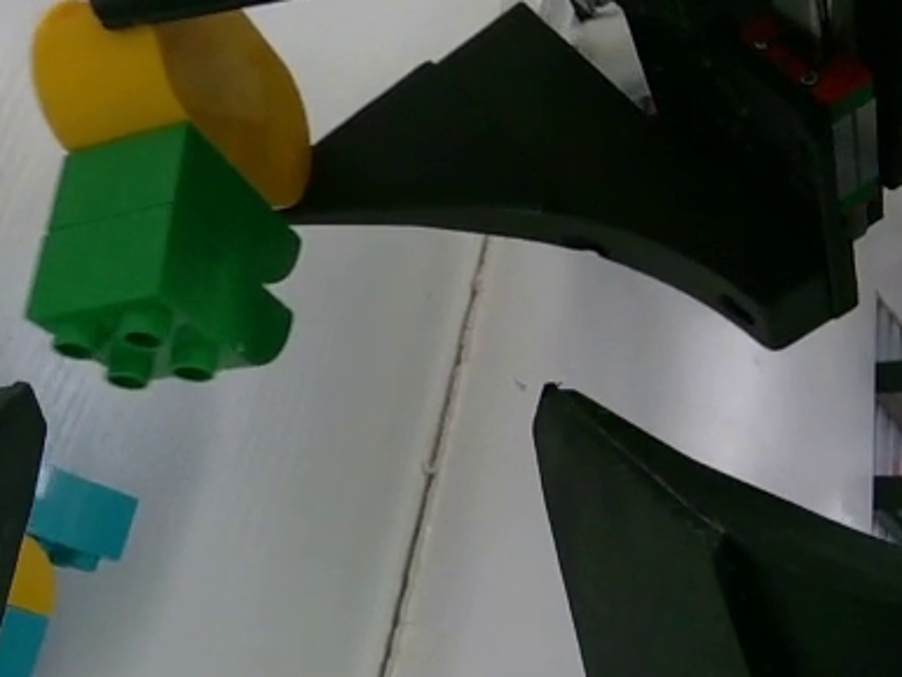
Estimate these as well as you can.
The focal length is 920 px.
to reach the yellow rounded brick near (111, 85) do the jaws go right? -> no
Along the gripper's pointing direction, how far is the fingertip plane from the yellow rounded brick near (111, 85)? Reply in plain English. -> The remaining forward travel before the fingers are even with the yellow rounded brick near (111, 85) is 6.2 cm.
